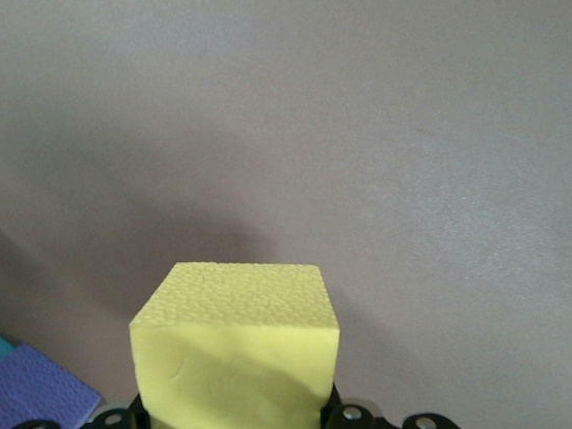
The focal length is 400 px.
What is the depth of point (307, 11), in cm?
20.8
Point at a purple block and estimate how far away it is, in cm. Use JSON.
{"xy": [25, 387], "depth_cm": 22.3}
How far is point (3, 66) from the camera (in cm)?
22.3
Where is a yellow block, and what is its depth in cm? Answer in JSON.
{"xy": [236, 340], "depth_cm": 11.1}
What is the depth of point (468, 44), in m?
0.21
